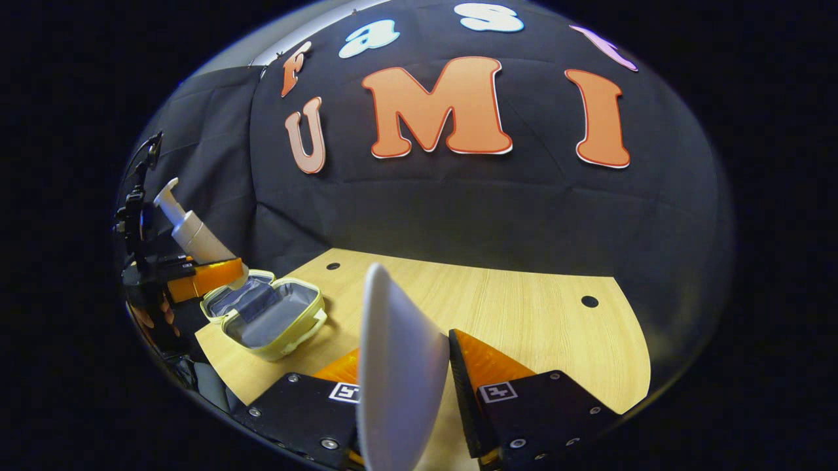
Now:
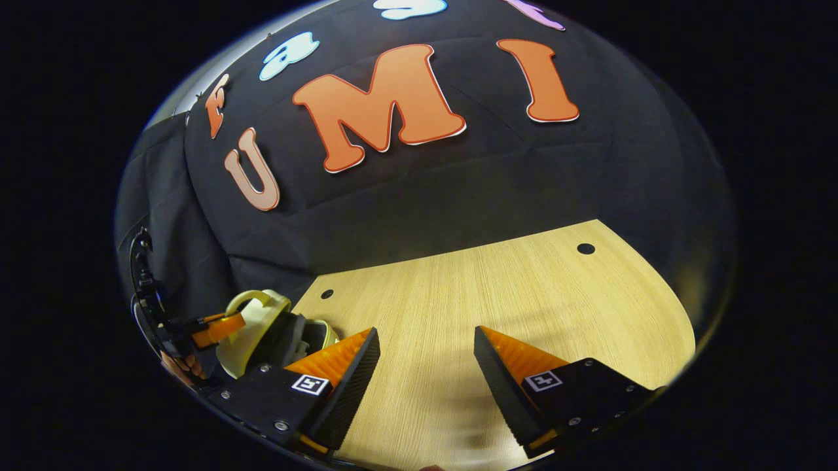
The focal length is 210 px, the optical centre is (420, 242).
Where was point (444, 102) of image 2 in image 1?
[498, 119]
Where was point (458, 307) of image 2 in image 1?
[446, 317]
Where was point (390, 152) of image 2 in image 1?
[434, 154]
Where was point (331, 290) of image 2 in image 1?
[338, 264]
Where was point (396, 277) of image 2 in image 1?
[400, 271]
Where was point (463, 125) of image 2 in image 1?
[509, 146]
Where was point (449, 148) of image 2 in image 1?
[489, 165]
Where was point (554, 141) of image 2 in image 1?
[595, 184]
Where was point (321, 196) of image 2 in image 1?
[361, 177]
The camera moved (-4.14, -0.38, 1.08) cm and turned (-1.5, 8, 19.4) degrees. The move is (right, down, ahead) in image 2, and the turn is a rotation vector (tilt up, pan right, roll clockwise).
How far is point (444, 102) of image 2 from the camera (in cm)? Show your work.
Same point in image 1: (498, 119)
Lens distortion: too large to triangulate
Estimated depth ~ 34.6 cm
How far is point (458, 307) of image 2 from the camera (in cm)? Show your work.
Same point in image 1: (446, 317)
Lens distortion: too large to triangulate
Estimated depth ~ 45.2 cm
